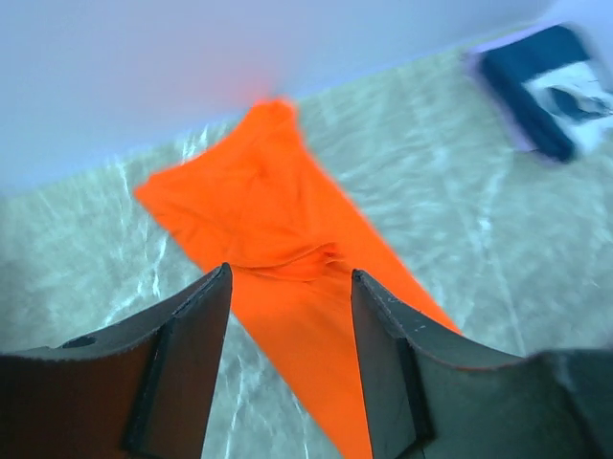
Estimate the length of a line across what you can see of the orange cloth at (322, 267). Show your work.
Physical span ≈ 19.1 cm
Opposite edges: (246, 328), (372, 228)
Apparent span = sqrt((372 - 246)^2 + (328 - 228)^2) = 161 px
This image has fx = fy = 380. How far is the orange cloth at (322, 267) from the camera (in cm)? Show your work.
Depth = focal length * physical span / apparent span = 380 * 19.1 / 161 = 45.1 cm
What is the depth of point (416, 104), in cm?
54.5
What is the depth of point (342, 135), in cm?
49.6
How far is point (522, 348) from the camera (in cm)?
46.5
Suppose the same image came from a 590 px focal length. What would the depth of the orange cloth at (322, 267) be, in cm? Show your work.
Depth = focal length * physical span / apparent span = 590 * 19.1 / 161 = 70.0 cm
